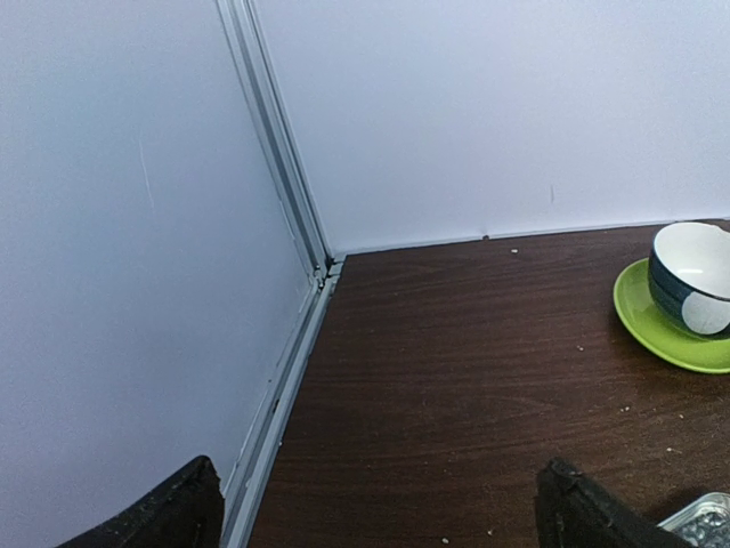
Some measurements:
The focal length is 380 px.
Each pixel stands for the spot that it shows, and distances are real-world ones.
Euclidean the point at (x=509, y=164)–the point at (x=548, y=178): 0.05 meters.
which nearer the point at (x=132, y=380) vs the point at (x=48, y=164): The point at (x=48, y=164).
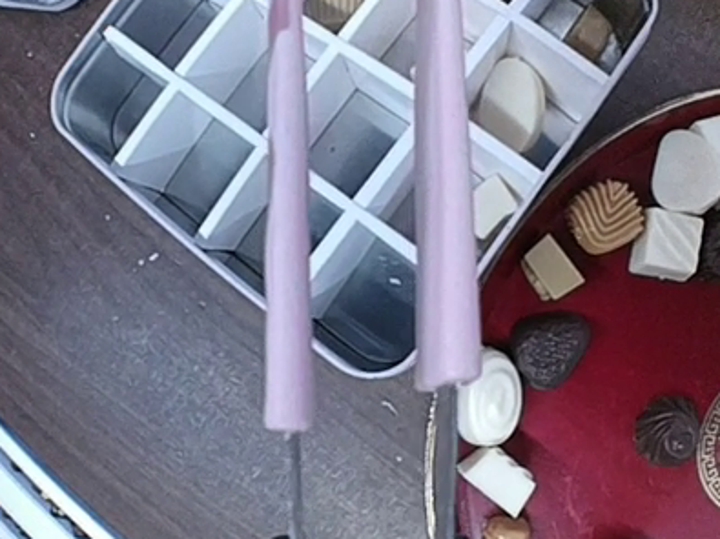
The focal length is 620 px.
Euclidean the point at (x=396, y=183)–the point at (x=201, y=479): 0.16 meters.
